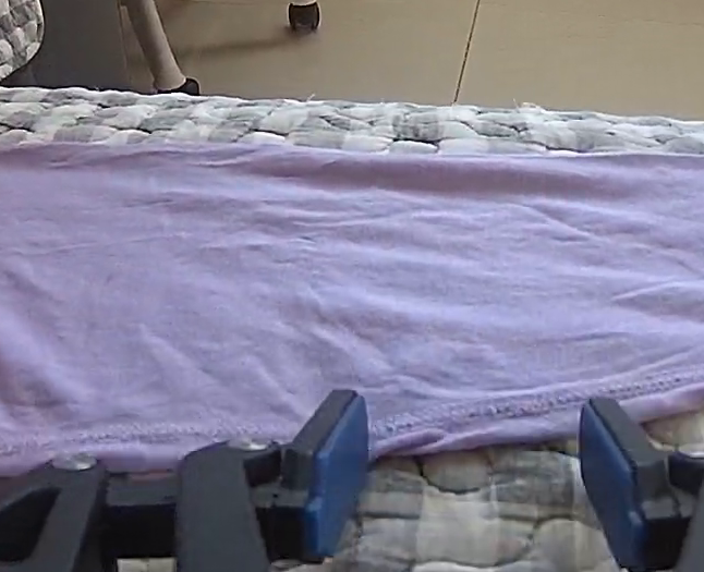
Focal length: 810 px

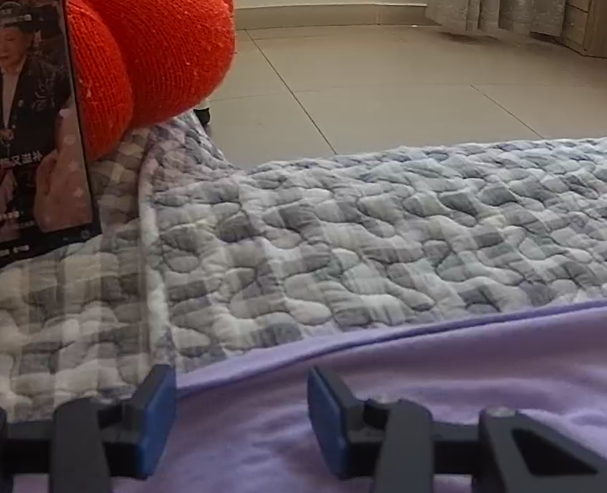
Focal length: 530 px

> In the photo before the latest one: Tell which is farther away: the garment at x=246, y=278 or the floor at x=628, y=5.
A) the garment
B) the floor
B
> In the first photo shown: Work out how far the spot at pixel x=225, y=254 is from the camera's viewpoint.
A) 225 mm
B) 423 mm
A
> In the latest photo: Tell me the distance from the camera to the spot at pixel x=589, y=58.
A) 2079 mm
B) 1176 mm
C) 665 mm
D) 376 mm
A
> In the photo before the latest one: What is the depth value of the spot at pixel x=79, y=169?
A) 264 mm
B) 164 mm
A
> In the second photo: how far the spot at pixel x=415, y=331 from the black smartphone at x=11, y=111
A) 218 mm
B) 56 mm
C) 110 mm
A
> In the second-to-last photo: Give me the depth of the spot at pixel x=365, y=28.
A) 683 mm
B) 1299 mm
B
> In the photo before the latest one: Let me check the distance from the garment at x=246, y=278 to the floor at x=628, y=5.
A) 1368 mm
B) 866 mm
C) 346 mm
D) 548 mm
A
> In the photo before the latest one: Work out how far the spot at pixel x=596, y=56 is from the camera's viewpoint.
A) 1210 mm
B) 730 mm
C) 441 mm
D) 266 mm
A
